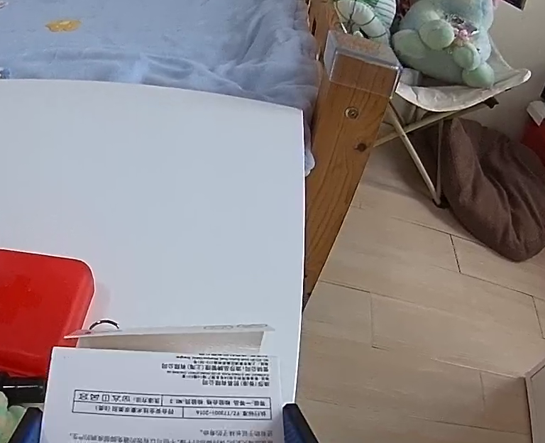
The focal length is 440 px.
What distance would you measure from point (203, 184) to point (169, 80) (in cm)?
22.2

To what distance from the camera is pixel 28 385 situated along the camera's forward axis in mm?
152

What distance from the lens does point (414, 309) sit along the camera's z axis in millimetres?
898

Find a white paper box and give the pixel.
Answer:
(160, 436)

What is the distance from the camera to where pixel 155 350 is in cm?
12.3

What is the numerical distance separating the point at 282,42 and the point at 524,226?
0.921 metres

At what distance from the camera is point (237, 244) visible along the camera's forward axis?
253mm

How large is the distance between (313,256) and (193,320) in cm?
33.9

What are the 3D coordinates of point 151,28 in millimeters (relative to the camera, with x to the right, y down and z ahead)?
(-187, -343, 691)

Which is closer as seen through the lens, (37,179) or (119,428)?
(119,428)

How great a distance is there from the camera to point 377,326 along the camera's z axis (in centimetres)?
84.3

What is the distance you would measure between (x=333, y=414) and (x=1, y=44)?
845 mm

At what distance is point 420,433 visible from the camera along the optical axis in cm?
69.5

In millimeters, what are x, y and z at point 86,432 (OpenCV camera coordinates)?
(-45, 52, 92)

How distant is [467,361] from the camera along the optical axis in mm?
835

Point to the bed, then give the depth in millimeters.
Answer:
(18, 24), 685 millimeters

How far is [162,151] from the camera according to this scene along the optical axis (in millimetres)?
305

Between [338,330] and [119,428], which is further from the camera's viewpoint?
[338,330]

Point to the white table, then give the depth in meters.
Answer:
(88, 189), 0.264 meters

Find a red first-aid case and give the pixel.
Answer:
(20, 308)

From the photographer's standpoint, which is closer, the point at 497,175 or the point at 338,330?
the point at 338,330
